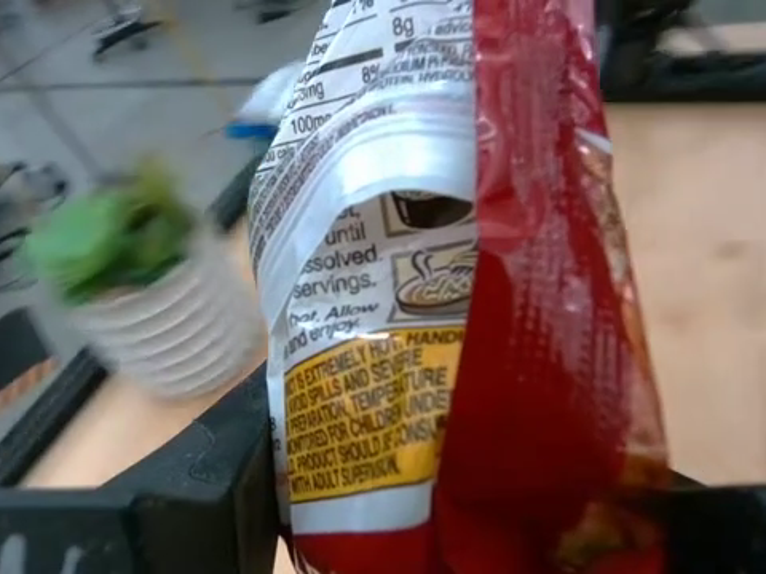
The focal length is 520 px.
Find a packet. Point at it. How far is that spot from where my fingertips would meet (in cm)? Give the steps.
Where the fingertips would meet: at (371, 382), depth ≈ 11.0 cm
Packet: at (469, 445), depth ≈ 6.2 cm
Ahead = object depth − fingertip depth = 6.2 − 11.0 = -4.8 cm
Right of the fingertips ≈ 0.8 cm
Down from the fingertips ≈ -0.1 cm
Total distance = √(ahead² + right² + down²) = √((-4.8)² + 0.8² + (-0.1)²) = 4.9 cm
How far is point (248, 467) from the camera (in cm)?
6.3
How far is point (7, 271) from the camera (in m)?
2.304
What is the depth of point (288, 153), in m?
0.089
